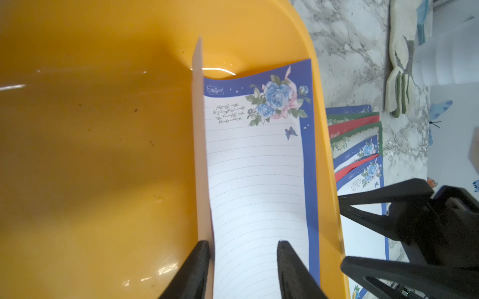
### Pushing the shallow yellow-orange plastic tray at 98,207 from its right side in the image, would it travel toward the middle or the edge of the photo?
the edge

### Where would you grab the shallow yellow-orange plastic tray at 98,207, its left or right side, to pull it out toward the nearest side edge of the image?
left

